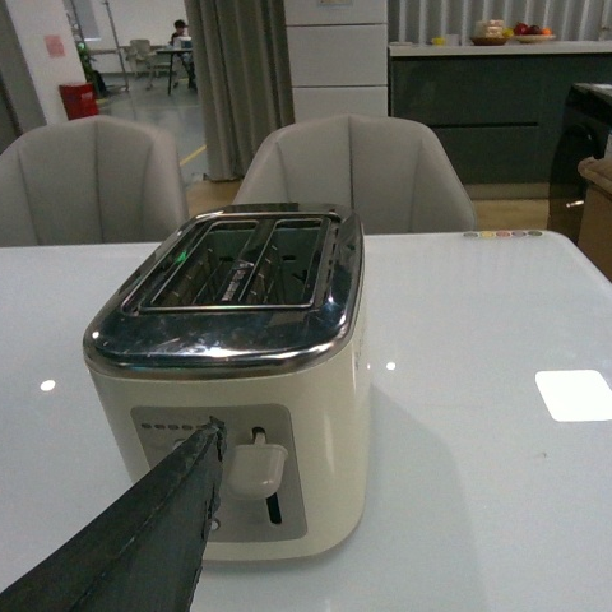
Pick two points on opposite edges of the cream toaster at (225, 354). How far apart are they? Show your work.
Actual span ≈ 27.3 cm
Endpoints: (220, 208), (232, 560)
Apparent span = √((232 − 220)² + (560 − 208)²) = 352 px
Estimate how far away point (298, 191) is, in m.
1.005
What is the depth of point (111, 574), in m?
0.064
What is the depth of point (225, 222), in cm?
42.0
